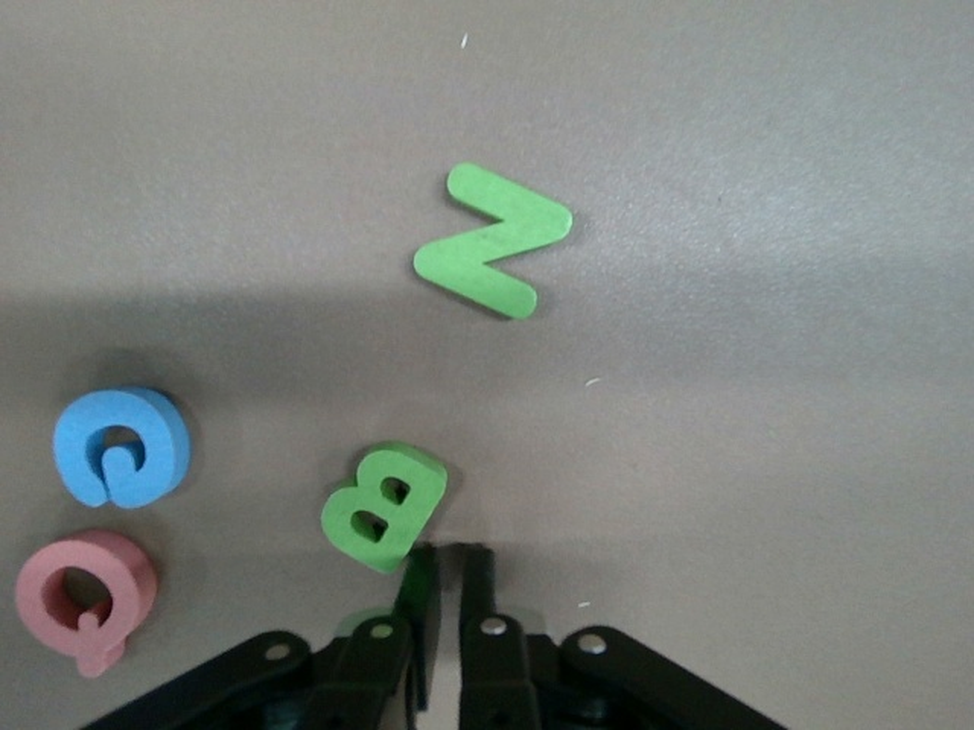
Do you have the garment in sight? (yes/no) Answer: No
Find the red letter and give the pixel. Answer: [84, 596]
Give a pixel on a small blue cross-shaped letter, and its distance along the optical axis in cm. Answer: I'd need a view that shows the small blue cross-shaped letter, and this one doesn't.
